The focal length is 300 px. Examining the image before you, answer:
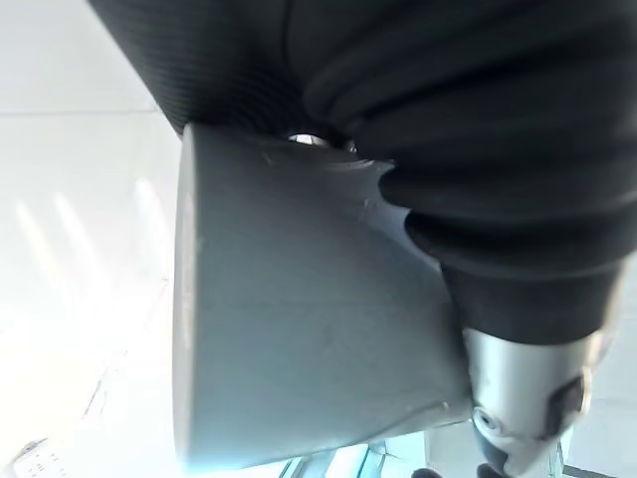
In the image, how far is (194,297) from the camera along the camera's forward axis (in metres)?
0.063

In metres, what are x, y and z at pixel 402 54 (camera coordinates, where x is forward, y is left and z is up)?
(0.045, -0.011, 0.028)

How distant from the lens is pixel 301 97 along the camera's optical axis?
71mm

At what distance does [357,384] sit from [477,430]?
4.2 centimetres

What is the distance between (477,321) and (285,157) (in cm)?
6.2

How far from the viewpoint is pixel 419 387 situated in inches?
3.02

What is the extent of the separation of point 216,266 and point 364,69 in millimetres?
47

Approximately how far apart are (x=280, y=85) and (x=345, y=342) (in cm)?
6.1

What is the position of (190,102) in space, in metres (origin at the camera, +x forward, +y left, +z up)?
(0.071, 0.032, 0.034)

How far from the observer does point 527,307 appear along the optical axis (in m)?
0.061

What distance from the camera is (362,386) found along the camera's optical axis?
7.2 centimetres

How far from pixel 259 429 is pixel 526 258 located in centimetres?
6.3

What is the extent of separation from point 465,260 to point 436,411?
4.3 centimetres

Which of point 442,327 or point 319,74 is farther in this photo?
point 442,327

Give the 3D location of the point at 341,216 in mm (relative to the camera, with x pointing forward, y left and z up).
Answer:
(77, -4, 8)

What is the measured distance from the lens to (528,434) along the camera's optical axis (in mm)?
79

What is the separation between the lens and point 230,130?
77 mm

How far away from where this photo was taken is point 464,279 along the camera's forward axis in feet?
0.219

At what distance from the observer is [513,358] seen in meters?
0.069

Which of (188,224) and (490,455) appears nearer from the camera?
(188,224)
